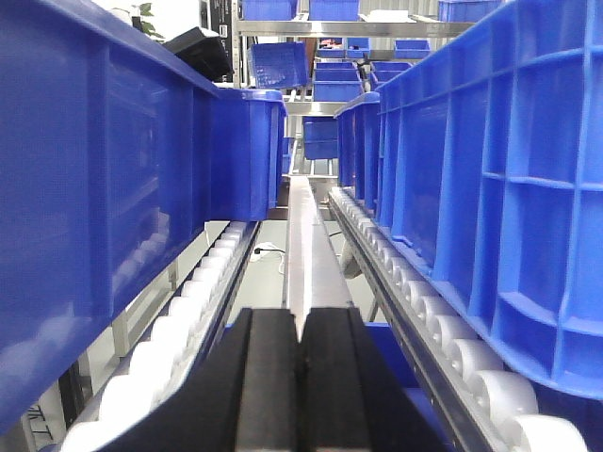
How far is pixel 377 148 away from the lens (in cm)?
53.5

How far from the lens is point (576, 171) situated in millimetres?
178

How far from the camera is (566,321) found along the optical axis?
0.191 metres

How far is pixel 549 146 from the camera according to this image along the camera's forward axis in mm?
187

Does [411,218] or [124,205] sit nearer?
[124,205]

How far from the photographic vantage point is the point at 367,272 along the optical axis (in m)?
0.538

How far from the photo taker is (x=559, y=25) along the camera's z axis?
7.16 inches

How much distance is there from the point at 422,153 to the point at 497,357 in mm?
179

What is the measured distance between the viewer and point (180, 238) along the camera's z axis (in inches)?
17.70

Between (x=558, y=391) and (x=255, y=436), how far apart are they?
18.6cm

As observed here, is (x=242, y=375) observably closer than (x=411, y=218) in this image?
Yes

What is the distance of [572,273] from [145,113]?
26.2 cm

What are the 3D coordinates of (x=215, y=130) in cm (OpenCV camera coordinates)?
(-9.0, -8.9, 55.5)

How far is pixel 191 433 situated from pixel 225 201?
54.8 centimetres

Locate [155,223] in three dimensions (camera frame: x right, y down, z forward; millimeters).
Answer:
(-107, 15, 371)

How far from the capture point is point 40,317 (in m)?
0.206

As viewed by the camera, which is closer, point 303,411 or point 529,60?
point 303,411

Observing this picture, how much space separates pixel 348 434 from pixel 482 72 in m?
0.223

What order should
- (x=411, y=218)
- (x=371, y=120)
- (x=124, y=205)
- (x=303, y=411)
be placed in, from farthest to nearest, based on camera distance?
(x=371, y=120), (x=411, y=218), (x=124, y=205), (x=303, y=411)

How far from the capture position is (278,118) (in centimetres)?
56.9

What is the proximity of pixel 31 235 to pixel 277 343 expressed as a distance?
143 millimetres

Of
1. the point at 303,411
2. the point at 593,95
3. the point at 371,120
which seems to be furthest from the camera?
the point at 371,120

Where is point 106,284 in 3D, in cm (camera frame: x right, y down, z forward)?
(-9.9, 4.3, 25.0)
